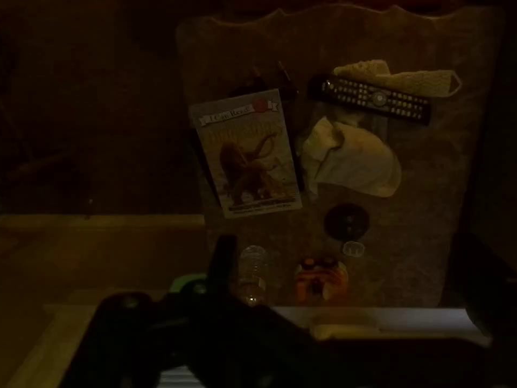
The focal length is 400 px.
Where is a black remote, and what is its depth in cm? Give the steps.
Position in the image: (332, 89)
Endpoints: (309, 83), (430, 113)
Span in pixels = sqrt((430 - 309)**2 + (113 - 83)**2) = 125 px
Real span ~ 21.8 cm
Distance from the camera = focal length * real span / span in pixels = 400 * 21.8 / 125 = 69.8 cm
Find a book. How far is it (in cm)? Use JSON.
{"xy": [239, 123], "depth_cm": 66.8}
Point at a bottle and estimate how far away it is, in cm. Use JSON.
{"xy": [253, 265], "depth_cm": 83.0}
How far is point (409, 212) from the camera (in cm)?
80.6
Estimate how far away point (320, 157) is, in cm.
67.8
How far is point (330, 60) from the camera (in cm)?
66.1
